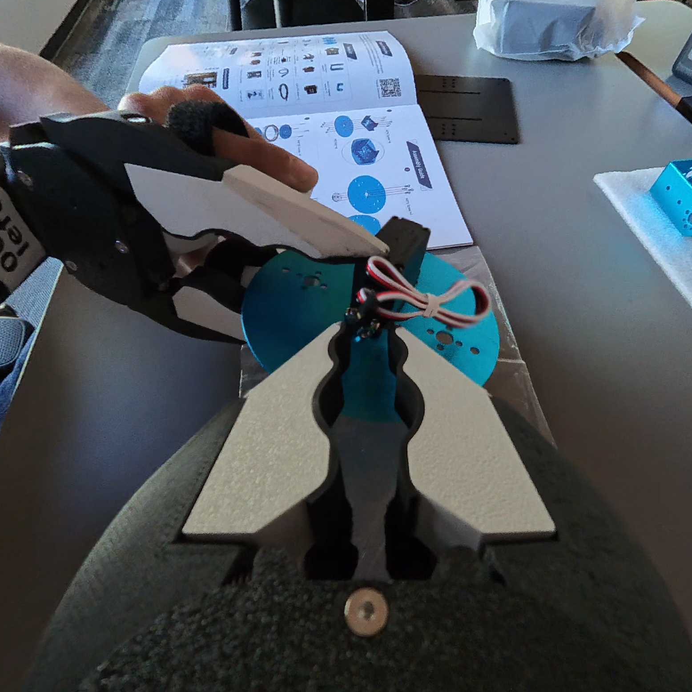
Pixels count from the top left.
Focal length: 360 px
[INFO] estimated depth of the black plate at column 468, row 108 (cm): 38.0
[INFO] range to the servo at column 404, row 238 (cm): 15.6
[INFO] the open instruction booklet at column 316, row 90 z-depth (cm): 39.2
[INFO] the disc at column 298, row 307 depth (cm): 16.5
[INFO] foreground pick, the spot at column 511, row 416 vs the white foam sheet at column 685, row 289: spot at column 511, row 416
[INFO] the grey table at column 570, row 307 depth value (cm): 23.6
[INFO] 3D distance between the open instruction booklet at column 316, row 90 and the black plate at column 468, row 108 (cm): 16.1
